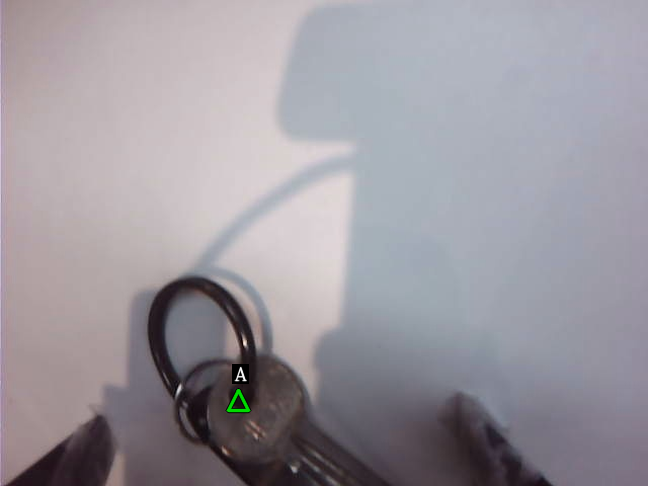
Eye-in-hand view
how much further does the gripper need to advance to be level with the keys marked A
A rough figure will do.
10 mm
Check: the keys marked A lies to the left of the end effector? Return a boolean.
true
